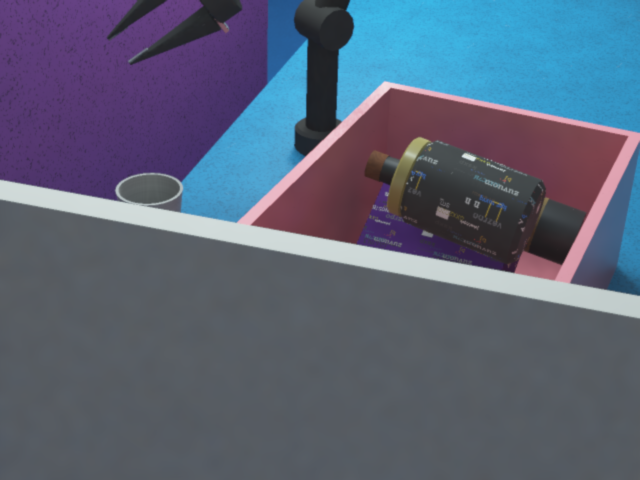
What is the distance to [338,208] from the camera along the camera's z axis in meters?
1.241

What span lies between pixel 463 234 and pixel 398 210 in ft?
0.232

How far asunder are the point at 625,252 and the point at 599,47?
0.664m

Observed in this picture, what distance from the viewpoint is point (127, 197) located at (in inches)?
49.30

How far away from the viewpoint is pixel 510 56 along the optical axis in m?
1.849

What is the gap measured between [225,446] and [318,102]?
2.829ft

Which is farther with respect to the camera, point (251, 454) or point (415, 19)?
point (415, 19)

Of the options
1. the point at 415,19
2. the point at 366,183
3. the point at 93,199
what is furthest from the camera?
the point at 415,19

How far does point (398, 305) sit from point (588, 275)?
0.525 m

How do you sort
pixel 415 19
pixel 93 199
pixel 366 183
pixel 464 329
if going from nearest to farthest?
pixel 464 329 → pixel 93 199 → pixel 366 183 → pixel 415 19

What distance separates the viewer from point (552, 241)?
44.70 inches

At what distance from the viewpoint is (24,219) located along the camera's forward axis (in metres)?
0.641

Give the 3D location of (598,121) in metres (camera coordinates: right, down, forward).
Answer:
(0.406, -0.173, 1.643)

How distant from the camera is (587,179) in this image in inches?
49.46

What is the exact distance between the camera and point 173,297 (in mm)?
637

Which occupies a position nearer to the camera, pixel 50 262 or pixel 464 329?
pixel 464 329

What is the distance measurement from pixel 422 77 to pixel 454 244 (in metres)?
0.627

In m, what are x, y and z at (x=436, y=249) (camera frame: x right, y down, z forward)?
(0.123, 0.010, 1.195)

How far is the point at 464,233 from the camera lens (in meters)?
1.078

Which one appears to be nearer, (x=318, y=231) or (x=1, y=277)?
(x=1, y=277)

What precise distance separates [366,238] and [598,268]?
0.246 metres

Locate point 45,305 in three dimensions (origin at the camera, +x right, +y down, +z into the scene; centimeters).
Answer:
(-16.3, 3.9, 67.0)

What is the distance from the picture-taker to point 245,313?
0.627m
